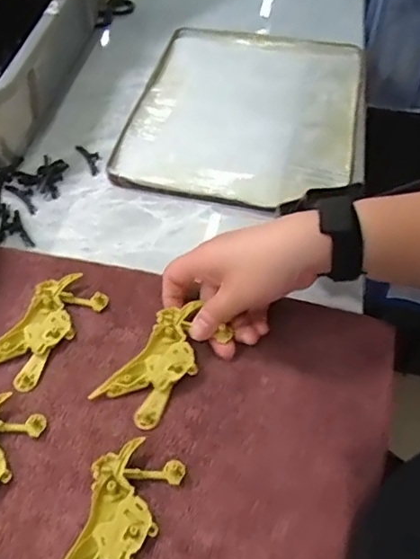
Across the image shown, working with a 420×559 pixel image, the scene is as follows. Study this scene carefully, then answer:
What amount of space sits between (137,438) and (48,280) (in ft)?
0.506

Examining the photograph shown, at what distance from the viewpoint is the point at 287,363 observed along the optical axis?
0.417m

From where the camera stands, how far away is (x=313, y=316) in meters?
0.441

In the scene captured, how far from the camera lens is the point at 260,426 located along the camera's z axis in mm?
388

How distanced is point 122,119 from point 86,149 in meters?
0.065

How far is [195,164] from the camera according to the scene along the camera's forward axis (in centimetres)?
55.0

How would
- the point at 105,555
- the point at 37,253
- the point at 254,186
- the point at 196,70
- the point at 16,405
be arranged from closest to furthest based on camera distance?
1. the point at 105,555
2. the point at 16,405
3. the point at 37,253
4. the point at 254,186
5. the point at 196,70

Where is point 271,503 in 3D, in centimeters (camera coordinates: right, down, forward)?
(3.7, 13.9, 35.3)

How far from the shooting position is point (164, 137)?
57.3cm

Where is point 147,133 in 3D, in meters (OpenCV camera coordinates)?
(-0.066, -0.152, 0.571)

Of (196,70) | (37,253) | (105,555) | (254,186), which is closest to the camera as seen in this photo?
(105,555)

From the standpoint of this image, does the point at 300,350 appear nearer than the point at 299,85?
Yes

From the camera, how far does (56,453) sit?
371 millimetres

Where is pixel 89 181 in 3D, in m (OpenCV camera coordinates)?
(-0.120, -0.098, 0.542)

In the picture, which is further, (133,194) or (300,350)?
(133,194)

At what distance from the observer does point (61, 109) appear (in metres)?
0.608

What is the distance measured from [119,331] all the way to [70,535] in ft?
0.497

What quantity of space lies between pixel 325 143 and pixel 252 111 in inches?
3.61

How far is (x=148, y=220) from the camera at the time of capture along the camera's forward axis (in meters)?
0.513

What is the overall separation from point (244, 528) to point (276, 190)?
0.297m

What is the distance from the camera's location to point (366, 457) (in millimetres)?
360

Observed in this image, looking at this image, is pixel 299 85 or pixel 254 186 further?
pixel 299 85

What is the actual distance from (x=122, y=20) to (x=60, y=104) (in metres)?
0.200
